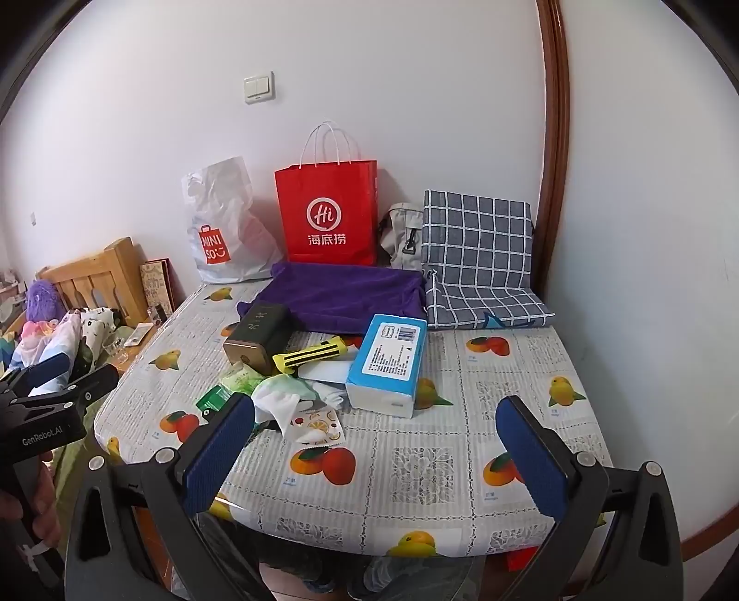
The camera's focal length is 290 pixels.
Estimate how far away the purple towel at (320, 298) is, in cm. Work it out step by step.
Physical size ≈ 36.0 cm
Edge pixels: (257, 295), (426, 304)
Apparent size = √((426 − 257)² + (304 − 295)²) = 169 px
Distance = focal length × physical size / apparent size = 290 × 36.0 / 169 = 61.8 cm
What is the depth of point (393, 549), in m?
0.234
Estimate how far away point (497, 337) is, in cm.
50.6
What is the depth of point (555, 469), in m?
0.061
